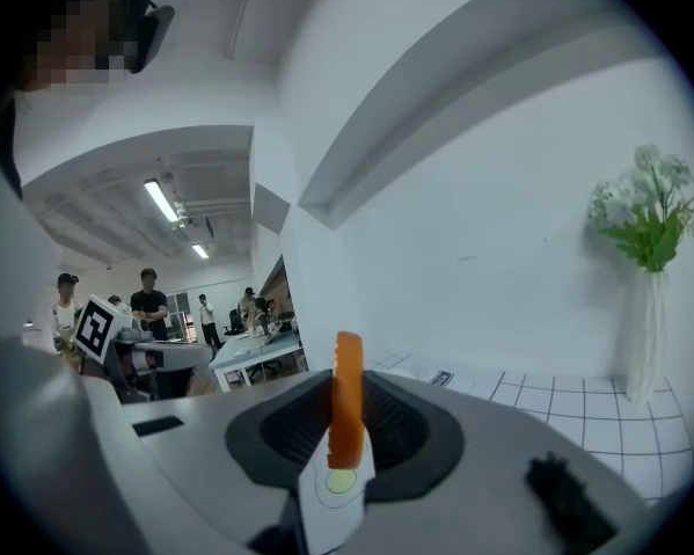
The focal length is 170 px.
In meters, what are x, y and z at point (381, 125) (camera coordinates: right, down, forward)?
(0.101, -0.453, 0.421)

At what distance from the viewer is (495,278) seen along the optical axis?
31.1cm

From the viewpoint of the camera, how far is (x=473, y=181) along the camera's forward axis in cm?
31.1

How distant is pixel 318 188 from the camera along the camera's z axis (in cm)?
70.4

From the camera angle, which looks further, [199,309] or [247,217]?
[199,309]

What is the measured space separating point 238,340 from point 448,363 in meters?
1.813

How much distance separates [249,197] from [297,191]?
2.548 m

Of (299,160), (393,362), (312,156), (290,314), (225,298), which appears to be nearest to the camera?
(393,362)

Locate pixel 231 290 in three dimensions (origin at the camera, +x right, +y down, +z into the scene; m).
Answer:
(-3.470, 0.367, 4.680)

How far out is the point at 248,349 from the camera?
3.584ft

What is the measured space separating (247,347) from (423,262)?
4.377 ft

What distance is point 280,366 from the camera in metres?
2.334

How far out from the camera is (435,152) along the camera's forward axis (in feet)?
1.200

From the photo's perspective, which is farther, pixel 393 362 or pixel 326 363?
pixel 326 363

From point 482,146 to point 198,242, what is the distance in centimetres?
494.1

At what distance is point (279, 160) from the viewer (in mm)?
792

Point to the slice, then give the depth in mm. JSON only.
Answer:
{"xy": [345, 399], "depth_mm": 100}

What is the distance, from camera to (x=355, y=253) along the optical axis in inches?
28.96
